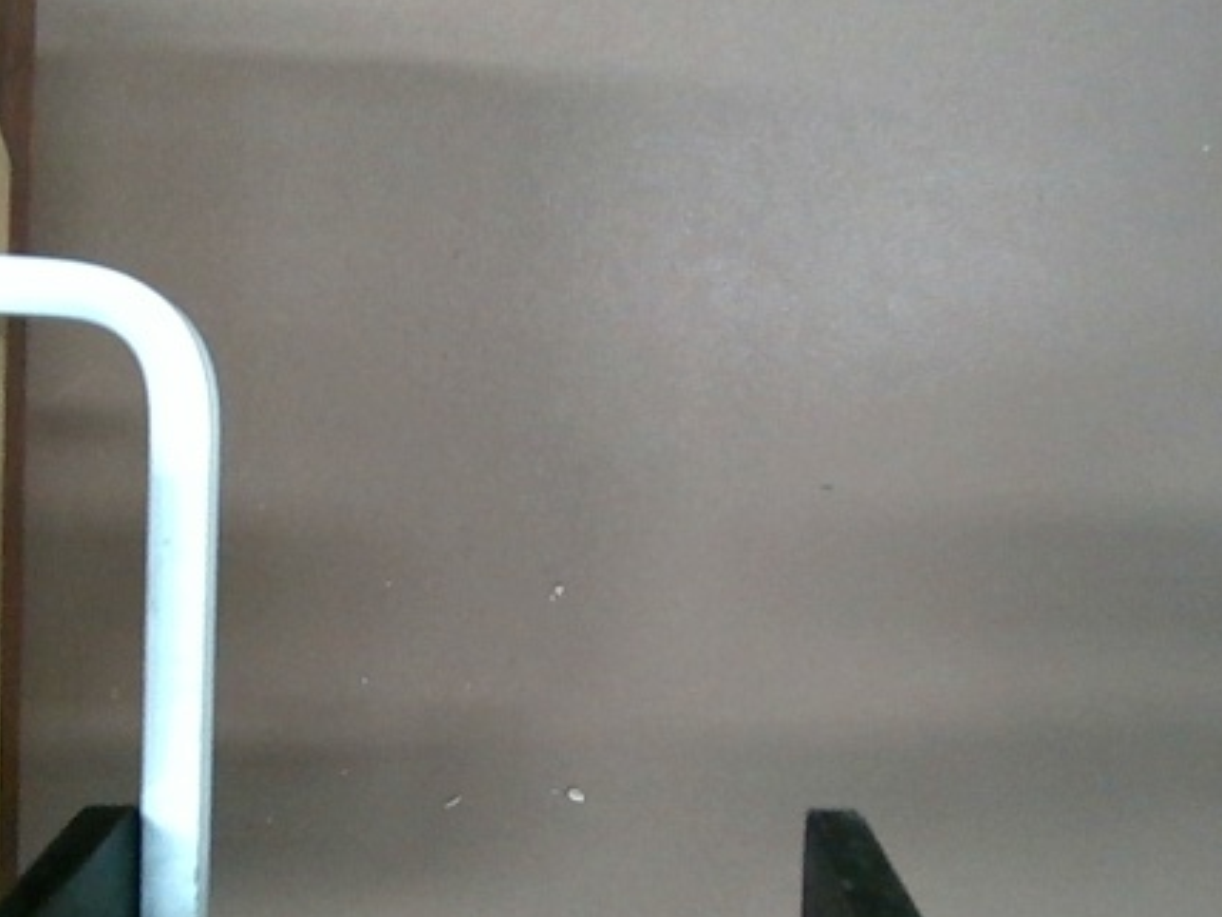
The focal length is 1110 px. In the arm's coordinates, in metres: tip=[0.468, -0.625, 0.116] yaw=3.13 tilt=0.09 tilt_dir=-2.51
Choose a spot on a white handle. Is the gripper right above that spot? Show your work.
White handle: pixel (15, 286)
Going straight down, the gripper lands at: (473, 677)
Offset right in the picture ≈ -0.058 m
Offset up in the picture ≈ 0.086 m
Picture right, in the arm's axes = (cos(yaw), sin(yaw)) = (cos(3.13), sin(3.13)) = (-1.000, 0.012)
Picture up, in the arm's axes = (-sin(yaw), cos(yaw)) = (-0.012, -1.000)
Move = offset right · picture right + offset up · picture up = -0.058 · (-1.000, 0.012) + 0.086 · (-0.012, -1.000) = (0.057, -0.087) m
New position = tip + move = (0.468, -0.625) + (0.057, -0.087) = (0.525, -0.712) m
Length of the move = √(0.057² + (-0.087)²) = 0.104 m
Lined up (within 0.02 m)? 0.104 ≥ 0.02, so no
